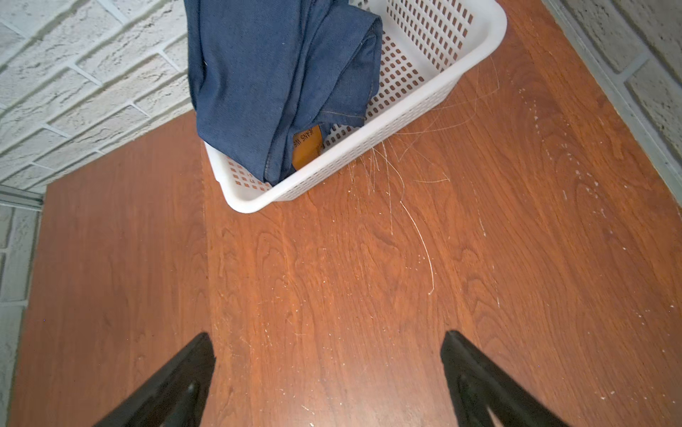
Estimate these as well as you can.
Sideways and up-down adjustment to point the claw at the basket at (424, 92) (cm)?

10.1 cm right, 7.7 cm up

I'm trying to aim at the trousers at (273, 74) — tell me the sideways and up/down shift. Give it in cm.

6.5 cm left, 9.3 cm up

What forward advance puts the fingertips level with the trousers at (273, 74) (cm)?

approx. 28.8 cm

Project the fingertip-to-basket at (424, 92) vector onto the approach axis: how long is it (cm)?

approx. 20.2 cm

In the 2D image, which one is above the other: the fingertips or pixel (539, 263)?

pixel (539, 263)

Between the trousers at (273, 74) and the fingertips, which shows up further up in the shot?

the trousers at (273, 74)

